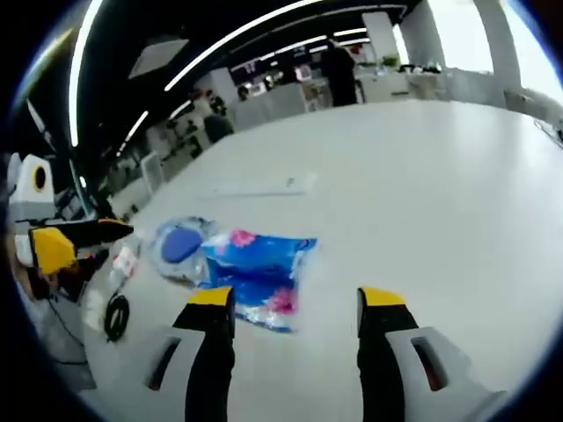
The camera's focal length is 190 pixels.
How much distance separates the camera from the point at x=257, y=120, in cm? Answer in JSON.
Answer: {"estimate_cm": 97}
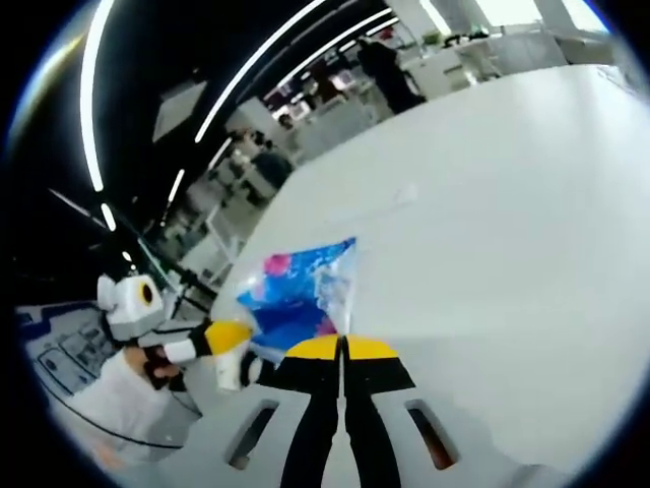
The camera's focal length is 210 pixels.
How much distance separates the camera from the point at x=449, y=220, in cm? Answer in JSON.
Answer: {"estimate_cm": 31}
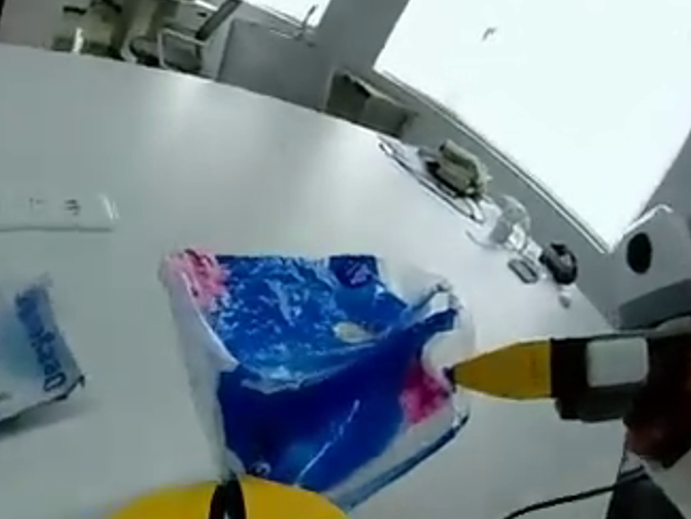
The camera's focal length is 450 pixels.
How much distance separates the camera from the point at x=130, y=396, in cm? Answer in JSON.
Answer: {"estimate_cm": 26}
